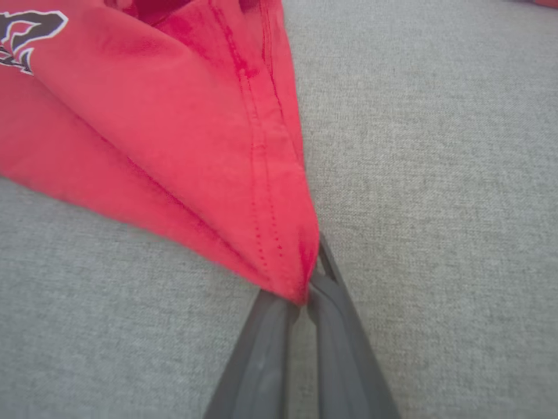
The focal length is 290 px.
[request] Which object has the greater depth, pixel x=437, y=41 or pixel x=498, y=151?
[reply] Pixel x=437, y=41.
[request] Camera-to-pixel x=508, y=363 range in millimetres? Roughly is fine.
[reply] 73 mm.
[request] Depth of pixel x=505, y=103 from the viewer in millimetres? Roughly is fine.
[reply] 128 mm.
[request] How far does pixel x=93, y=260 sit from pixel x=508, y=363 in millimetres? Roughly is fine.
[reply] 155 mm.
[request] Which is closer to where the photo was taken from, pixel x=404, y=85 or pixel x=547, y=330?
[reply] Pixel x=547, y=330.
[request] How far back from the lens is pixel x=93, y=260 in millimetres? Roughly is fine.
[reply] 122 mm.
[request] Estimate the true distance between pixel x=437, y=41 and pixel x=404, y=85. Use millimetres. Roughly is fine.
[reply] 55 mm.
